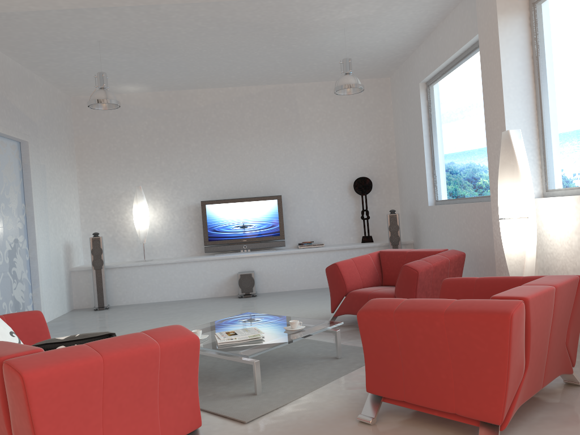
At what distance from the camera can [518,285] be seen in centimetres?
320

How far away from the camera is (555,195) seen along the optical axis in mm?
4376

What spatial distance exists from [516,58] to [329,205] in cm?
461

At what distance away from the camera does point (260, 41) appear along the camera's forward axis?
651cm

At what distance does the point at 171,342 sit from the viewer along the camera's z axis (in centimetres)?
248

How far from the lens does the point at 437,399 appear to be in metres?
2.63

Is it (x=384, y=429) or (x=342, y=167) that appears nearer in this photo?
(x=384, y=429)

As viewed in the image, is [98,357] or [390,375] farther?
[390,375]

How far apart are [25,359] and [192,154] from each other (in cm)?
685

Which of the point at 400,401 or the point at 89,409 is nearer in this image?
the point at 89,409

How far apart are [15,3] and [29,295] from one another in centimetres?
379

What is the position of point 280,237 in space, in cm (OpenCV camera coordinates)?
(-16, 34, 848)

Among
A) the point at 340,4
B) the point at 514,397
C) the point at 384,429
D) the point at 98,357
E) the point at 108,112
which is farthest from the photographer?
the point at 108,112

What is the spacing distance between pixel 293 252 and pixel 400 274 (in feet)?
11.6

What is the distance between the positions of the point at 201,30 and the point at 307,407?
15.1ft

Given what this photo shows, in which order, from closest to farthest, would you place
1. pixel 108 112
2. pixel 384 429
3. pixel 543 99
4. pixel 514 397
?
pixel 514 397 < pixel 384 429 < pixel 543 99 < pixel 108 112

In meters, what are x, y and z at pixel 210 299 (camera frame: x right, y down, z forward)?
(-1.25, 1.28, 7.88)

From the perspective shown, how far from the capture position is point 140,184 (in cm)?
858

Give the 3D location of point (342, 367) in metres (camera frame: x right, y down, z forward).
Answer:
(0.41, 1.17, 3.90)

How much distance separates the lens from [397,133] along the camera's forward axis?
8.63 m

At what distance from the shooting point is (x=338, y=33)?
644cm

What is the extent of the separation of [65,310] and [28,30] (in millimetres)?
4042

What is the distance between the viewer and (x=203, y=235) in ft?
27.6
